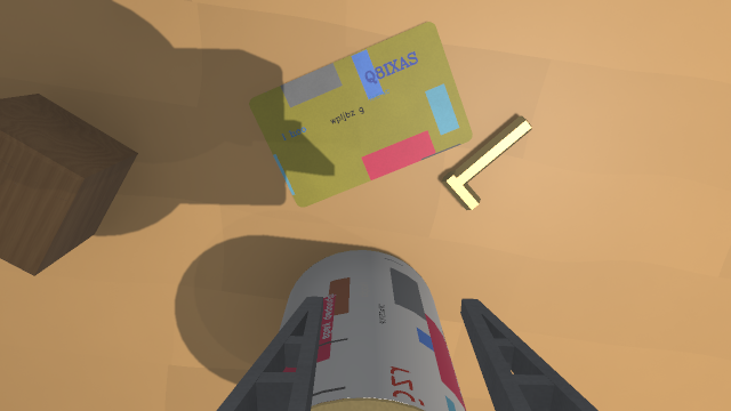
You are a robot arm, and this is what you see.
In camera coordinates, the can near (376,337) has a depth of 15.7 centimetres.
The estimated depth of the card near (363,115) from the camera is 20.9 centimetres.
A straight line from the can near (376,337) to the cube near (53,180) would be 12.7 centimetres long.
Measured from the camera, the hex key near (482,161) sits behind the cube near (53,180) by 4.0 centimetres.
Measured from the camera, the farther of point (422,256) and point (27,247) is point (422,256).
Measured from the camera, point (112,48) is 20.0 centimetres away.
